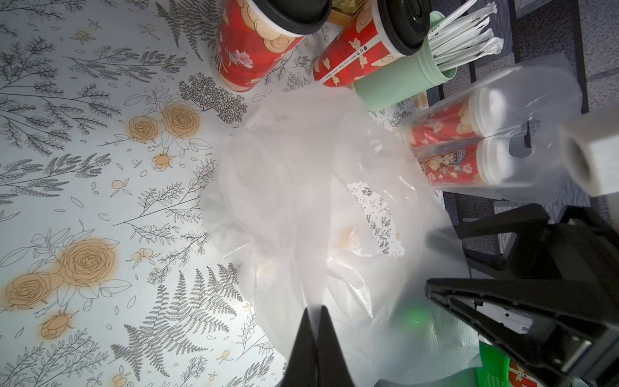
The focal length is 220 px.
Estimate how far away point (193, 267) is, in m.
0.273
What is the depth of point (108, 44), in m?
0.237
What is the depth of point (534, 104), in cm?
35.5
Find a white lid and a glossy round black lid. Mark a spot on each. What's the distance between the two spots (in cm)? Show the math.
White lid: at (495, 160), depth ≈ 41.3 cm
Glossy round black lid: at (405, 15), depth ≈ 24.7 cm
Difference in the image plane ≈ 27.6 cm
Depth difference = 41.3 - 24.7 = 16.6 cm
Total distance = √(difference in the image plane² + depth difference²) = √(27.6² + 16.6²) = 32.2 cm
